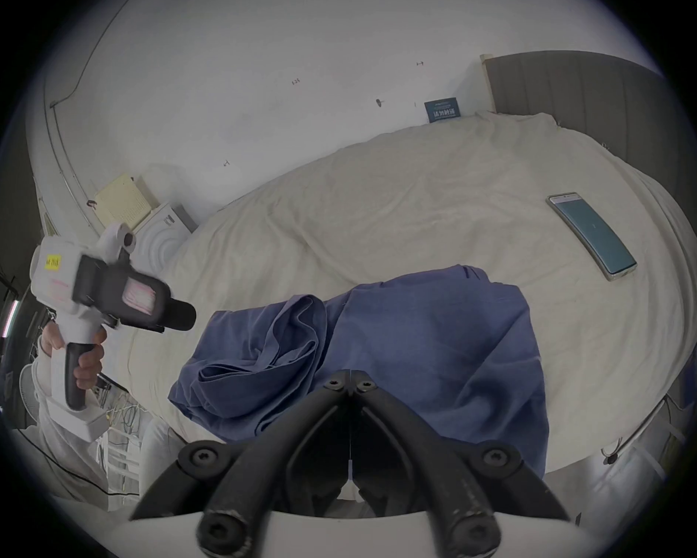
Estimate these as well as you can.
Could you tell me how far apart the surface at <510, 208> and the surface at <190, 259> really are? 97.8cm
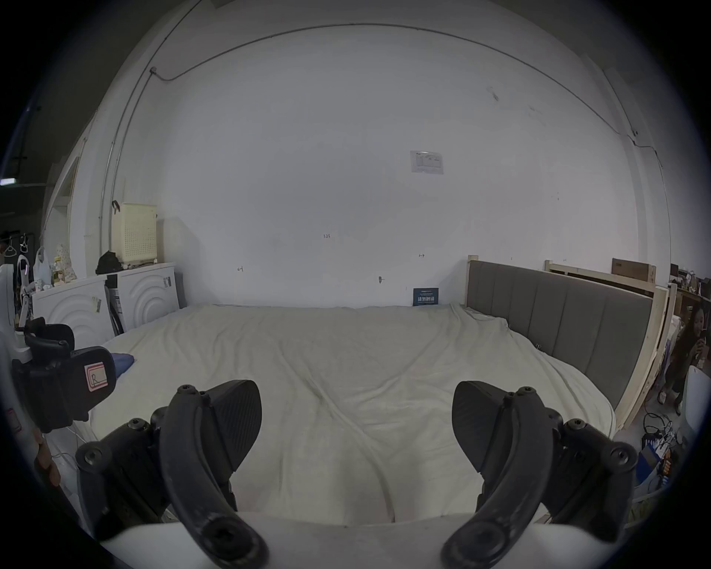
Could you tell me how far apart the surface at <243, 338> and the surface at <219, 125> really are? 169.7cm
